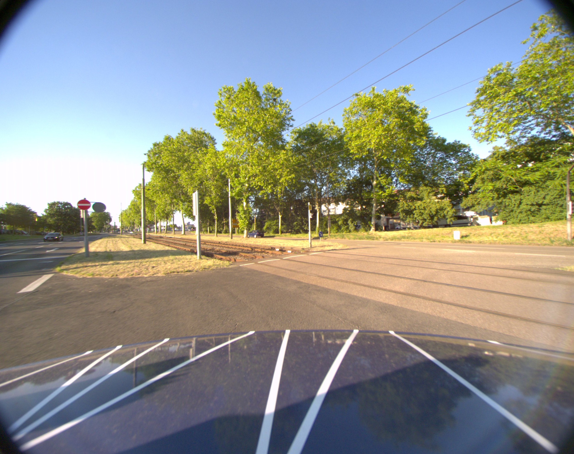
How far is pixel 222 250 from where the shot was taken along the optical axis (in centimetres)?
1637

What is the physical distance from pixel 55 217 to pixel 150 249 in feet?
320

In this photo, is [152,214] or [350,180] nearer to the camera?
[350,180]

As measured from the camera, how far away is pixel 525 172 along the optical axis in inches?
899

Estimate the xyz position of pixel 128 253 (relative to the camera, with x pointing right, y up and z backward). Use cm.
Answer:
(-1079, -165, -1366)

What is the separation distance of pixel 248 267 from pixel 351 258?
5.13 m

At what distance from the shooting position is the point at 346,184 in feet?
148

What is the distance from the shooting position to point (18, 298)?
5211mm

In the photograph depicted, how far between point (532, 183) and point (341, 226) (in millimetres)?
25032

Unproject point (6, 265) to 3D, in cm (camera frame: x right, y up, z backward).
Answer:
(-1500, -190, -1073)

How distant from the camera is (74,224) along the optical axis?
260 feet

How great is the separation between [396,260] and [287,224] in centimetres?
3987

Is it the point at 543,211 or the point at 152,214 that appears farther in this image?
the point at 152,214

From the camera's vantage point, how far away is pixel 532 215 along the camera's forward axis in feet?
72.5

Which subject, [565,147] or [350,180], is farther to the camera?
[350,180]

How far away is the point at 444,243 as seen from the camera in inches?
750

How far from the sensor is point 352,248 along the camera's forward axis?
14.7 metres

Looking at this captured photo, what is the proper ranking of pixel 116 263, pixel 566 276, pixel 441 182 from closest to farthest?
1. pixel 566 276
2. pixel 116 263
3. pixel 441 182

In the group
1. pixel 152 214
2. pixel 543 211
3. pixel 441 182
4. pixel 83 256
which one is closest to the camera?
pixel 83 256

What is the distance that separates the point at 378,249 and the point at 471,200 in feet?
83.8

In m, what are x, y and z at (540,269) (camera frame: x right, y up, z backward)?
(8.85, -1.40, -7.06)

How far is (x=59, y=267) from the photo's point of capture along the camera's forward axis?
30.5ft

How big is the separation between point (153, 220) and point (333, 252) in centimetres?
8678
